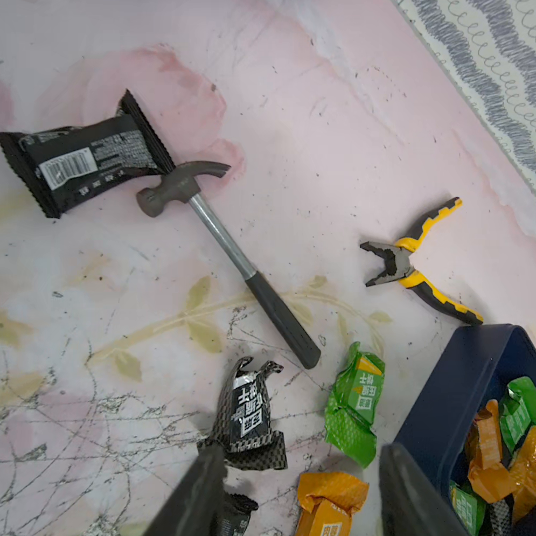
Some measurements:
<question>After turning this image a quarter turn clockwise, is the orange cookie above or below the black packet at (83,157)?</question>
<answer>below</answer>
<question>Should the camera swing left or right to carry the black packet at (83,157) away from the centre of the view?</question>
<answer>right</answer>
<question>Moving the navy storage box at (465,383) which way, left or right, would make it less off-centre in the picture?</question>
<answer>left</answer>
<question>Someone sharing the camera's viewpoint is told to glance toward the navy storage box at (465,383). With 12 o'clock straight ahead, should they glance nearer 3 o'clock or 9 o'clock?</question>
<answer>3 o'clock</answer>
